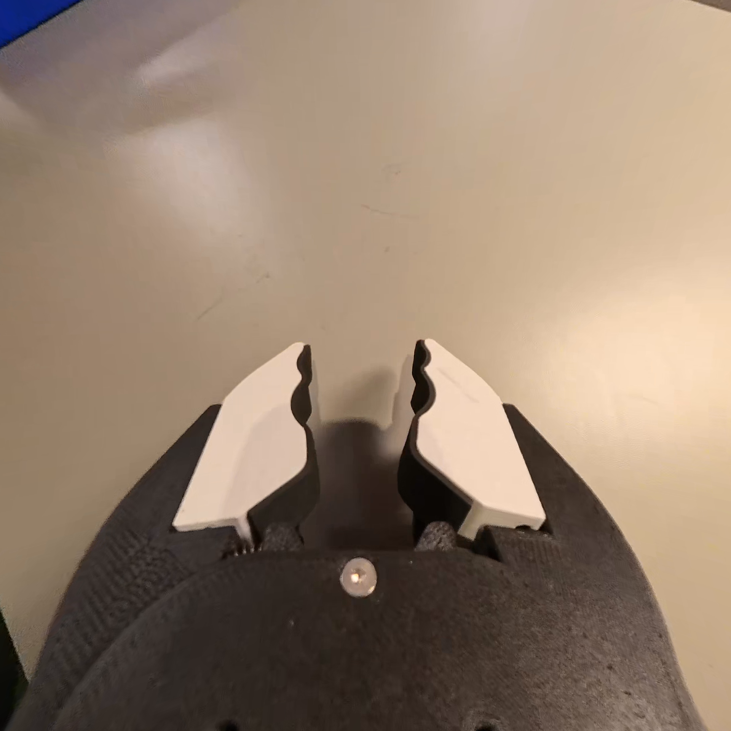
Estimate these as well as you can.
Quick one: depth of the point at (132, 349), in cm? Around 18.4 centimetres.
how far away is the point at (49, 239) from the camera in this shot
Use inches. Around 8.6 inches.
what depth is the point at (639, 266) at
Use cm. Around 16.6 centimetres.
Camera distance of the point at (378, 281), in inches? Around 7.1 inches.
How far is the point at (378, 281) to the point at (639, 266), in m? Around 0.142 metres.
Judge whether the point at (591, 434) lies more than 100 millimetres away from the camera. Yes.
